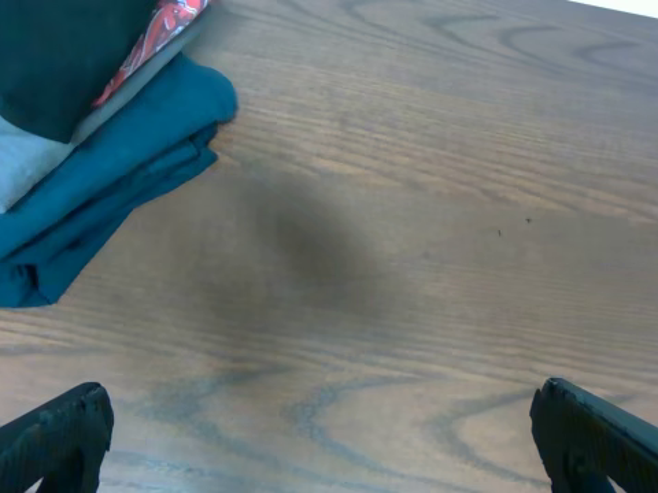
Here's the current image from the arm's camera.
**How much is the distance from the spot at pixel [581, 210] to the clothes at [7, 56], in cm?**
49.8

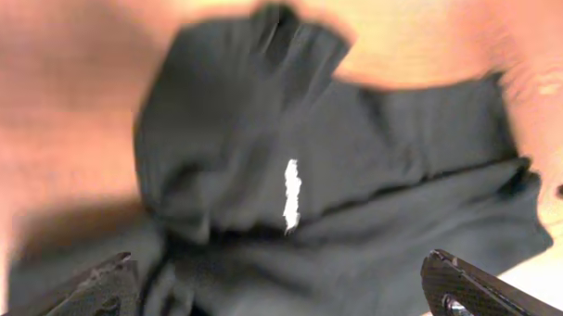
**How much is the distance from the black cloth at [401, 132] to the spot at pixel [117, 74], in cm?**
30.3

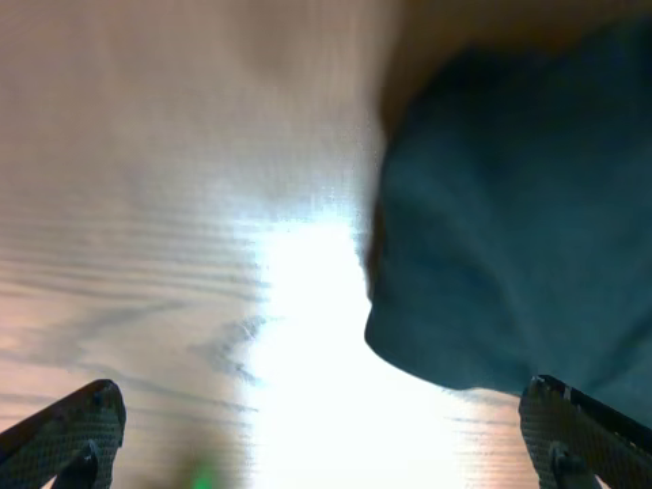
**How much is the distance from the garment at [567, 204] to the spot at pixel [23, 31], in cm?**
24.5

